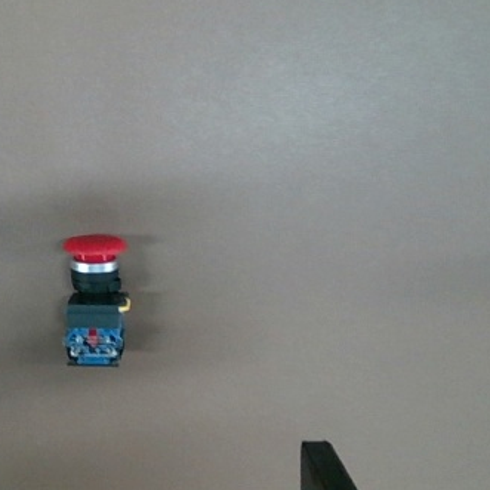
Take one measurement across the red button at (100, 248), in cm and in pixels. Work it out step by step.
Actual size ≈ 3.6 cm
Opposite edges: (65, 248), (125, 248)
Size in the image = 125 - 65 = 60 px
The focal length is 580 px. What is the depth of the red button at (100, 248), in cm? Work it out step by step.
Depth = focal length × actual size / size in the image = 580 × 3.6 / 60 = 34.8 cm
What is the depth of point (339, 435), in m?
0.385
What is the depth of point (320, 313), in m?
0.372
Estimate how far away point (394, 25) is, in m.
0.342
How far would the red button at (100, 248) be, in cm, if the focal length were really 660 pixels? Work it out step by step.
Depth = focal length × actual size / size in the image = 660 × 3.6 / 60 = 39.6 cm
